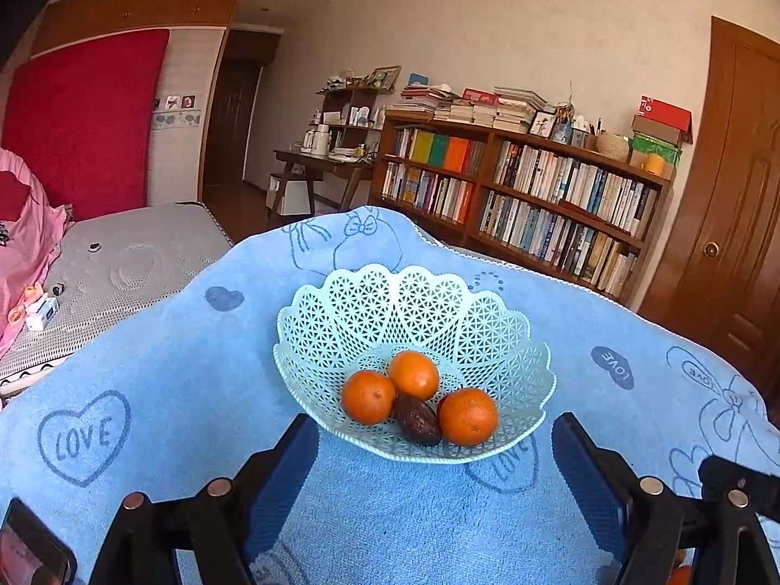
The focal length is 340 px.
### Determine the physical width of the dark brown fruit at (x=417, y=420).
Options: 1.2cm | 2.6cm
2.6cm

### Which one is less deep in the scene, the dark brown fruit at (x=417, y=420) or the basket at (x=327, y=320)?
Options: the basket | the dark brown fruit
the dark brown fruit

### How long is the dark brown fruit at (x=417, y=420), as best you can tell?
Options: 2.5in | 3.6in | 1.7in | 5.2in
1.7in

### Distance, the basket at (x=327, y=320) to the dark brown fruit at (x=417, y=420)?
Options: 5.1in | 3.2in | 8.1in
5.1in

